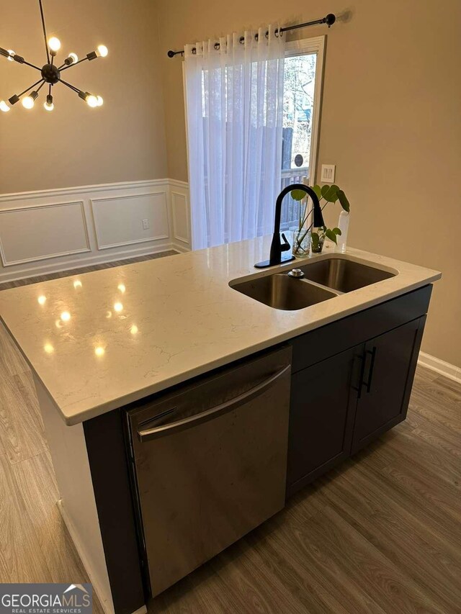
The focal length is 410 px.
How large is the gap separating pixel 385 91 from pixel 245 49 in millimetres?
1339

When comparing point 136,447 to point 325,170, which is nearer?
point 136,447

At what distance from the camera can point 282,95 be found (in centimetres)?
331

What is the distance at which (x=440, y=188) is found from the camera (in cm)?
251

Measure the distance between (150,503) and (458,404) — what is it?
204 cm

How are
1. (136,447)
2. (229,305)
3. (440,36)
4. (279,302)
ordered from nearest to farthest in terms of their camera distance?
(136,447), (229,305), (279,302), (440,36)

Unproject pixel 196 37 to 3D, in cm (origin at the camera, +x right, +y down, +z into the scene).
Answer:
(-33, -256, 395)

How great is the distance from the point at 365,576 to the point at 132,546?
0.89 meters

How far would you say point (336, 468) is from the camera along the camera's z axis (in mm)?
2023

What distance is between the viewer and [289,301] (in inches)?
75.5

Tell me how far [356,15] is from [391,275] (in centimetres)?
187

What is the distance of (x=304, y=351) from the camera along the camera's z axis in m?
1.47

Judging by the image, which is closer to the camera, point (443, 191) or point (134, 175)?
point (443, 191)

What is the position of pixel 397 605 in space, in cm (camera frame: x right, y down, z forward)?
(59, 105, 145)

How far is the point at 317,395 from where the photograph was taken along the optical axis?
5.30 feet

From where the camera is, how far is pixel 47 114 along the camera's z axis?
13.5 ft

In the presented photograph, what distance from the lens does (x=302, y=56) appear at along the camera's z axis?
321cm

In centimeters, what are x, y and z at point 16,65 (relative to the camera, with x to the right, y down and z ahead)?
(-197, -222, 381)

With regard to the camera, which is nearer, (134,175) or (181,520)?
(181,520)

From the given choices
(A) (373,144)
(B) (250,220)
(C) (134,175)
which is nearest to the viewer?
(A) (373,144)

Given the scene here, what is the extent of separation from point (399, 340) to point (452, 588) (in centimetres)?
95

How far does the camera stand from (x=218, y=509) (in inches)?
56.4

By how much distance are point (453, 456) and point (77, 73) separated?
15.0 ft
